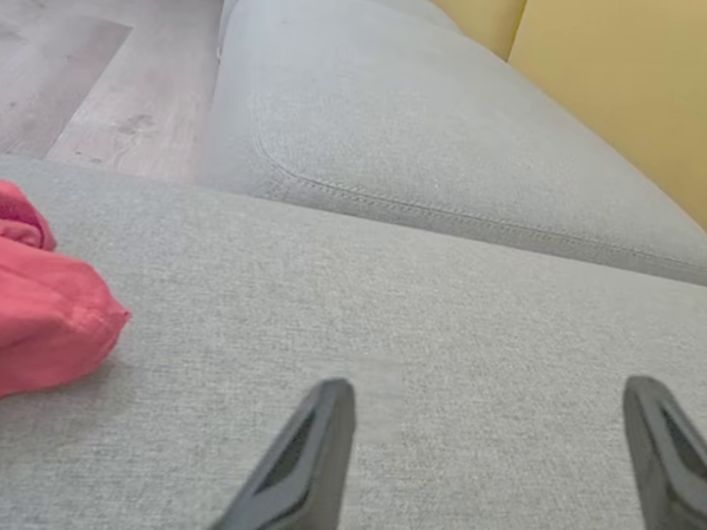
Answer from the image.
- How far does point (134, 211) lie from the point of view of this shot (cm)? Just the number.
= 36.6
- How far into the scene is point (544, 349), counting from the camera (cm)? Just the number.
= 31.8
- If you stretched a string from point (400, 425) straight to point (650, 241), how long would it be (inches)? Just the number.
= 20.8
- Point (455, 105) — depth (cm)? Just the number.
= 81.7
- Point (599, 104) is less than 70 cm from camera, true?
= No.
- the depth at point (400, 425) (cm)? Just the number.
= 24.8
